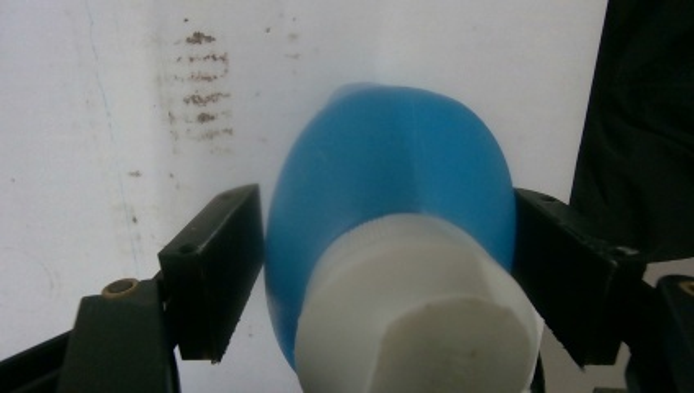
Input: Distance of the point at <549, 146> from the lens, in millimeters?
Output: ~229 mm
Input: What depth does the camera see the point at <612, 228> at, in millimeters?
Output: ~347 mm
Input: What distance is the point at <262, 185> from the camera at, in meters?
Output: ~0.232 m
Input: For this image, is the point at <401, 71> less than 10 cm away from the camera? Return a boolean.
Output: false
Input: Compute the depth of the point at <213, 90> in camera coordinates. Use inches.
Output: ~8.5 in
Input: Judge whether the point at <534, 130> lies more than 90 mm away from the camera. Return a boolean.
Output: true
